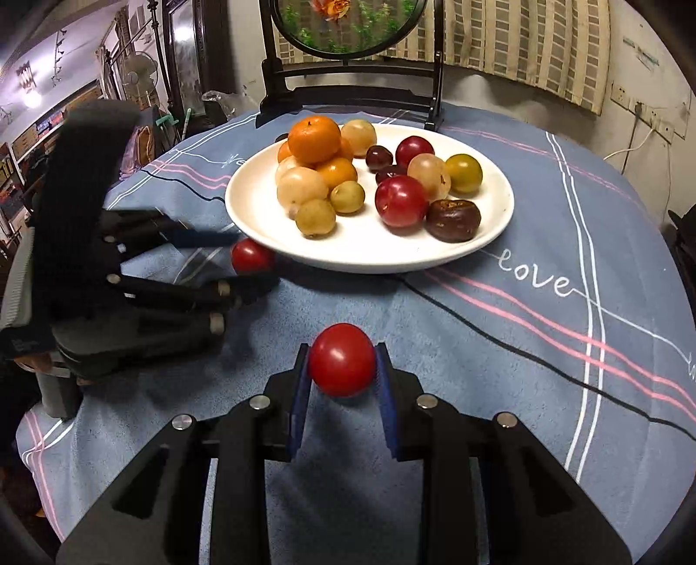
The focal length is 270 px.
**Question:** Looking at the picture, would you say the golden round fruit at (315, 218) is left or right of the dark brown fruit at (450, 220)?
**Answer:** left

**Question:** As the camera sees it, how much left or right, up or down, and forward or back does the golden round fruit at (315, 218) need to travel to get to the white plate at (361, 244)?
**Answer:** right: 0.032 metres, down: 0.017 metres, forward: 0.007 metres

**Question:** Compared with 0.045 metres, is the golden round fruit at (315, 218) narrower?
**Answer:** yes

